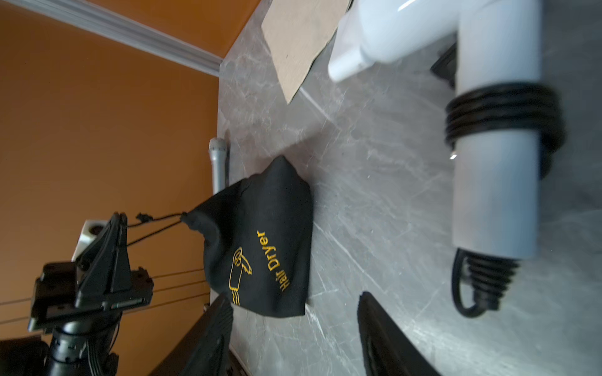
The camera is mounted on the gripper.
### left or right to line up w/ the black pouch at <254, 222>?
left

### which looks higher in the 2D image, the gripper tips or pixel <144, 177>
pixel <144, 177>

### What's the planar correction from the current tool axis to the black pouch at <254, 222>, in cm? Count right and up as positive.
-5.1, -6.6

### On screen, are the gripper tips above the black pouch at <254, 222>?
no

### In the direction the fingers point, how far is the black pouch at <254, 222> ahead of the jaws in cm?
14.7

